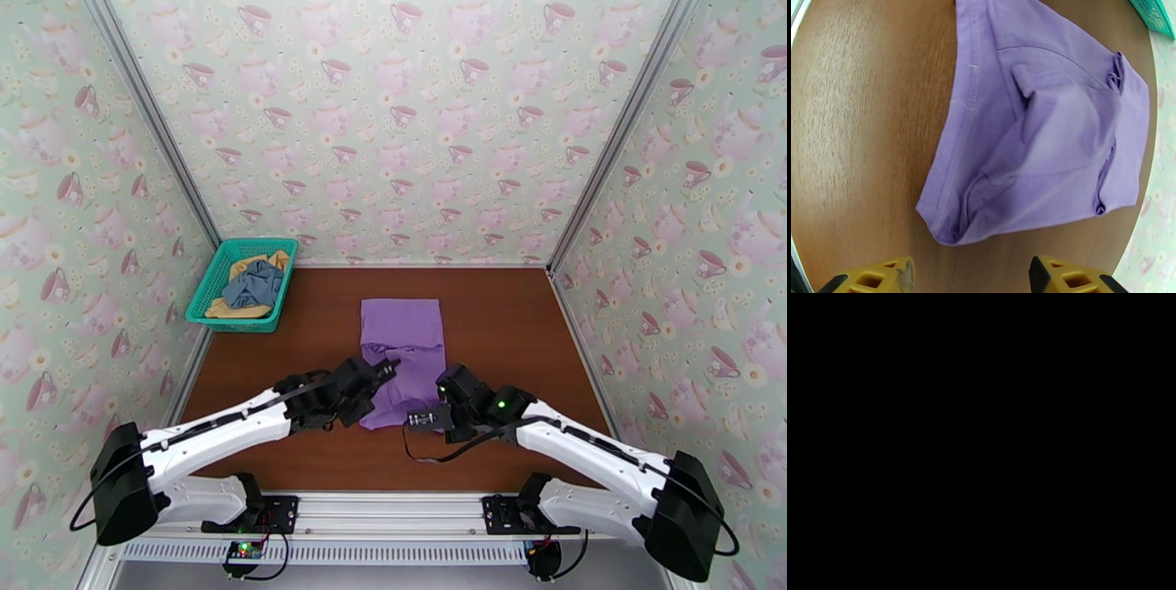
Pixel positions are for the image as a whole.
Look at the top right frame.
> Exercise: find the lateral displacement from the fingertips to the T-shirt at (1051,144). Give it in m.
It's 0.067m right.
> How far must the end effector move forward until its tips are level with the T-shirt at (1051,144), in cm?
About 11.1cm along the axis.
